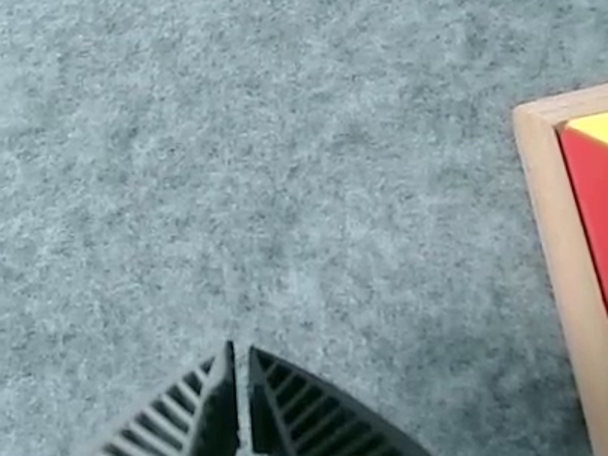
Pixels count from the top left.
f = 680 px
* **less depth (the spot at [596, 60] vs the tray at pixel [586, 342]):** tray at pixel [586, 342]
